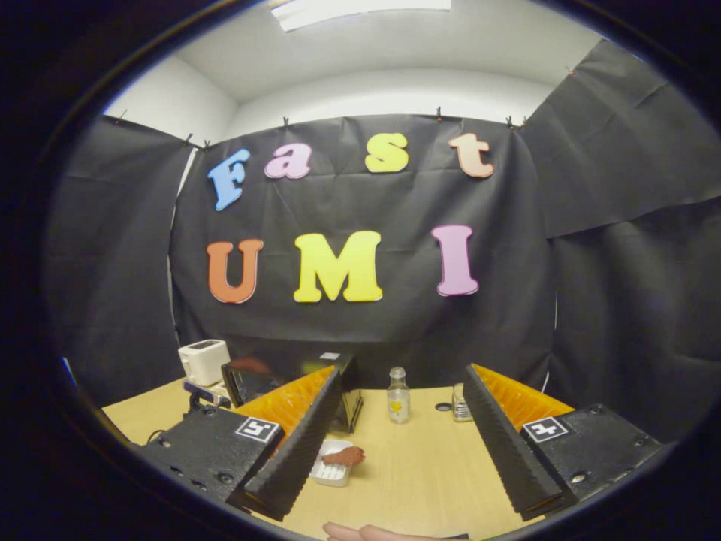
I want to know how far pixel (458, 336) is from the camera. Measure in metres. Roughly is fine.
0.81
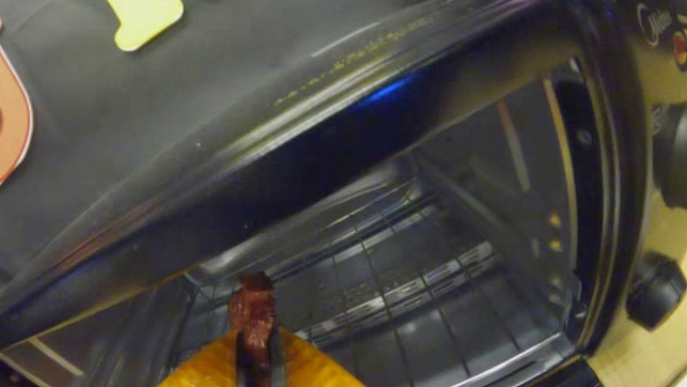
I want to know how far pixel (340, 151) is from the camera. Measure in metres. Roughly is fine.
0.06
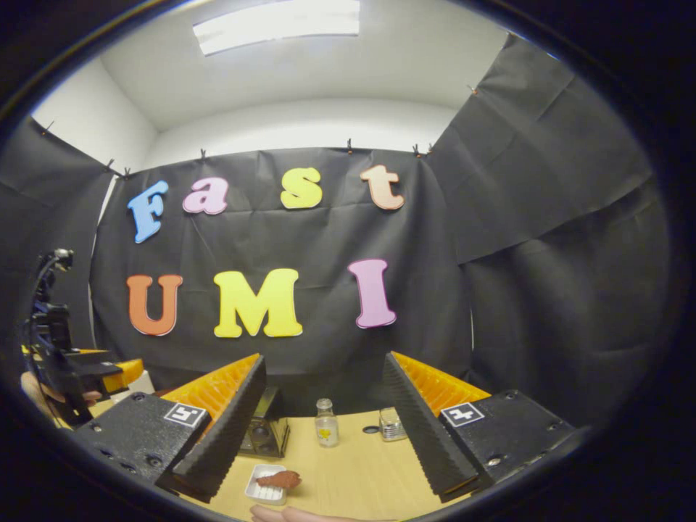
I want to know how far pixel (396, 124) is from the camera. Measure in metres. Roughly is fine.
1.59
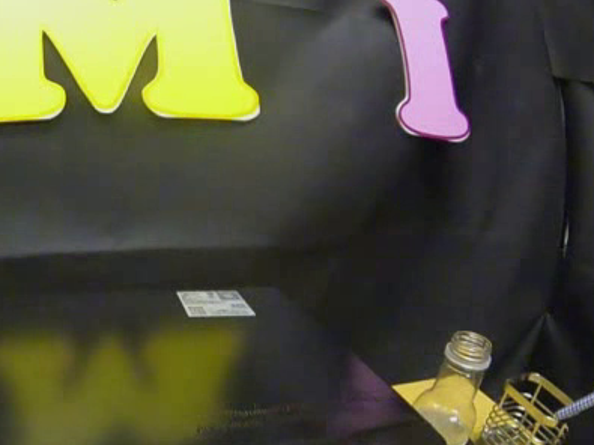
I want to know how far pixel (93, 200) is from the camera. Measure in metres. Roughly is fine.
0.50
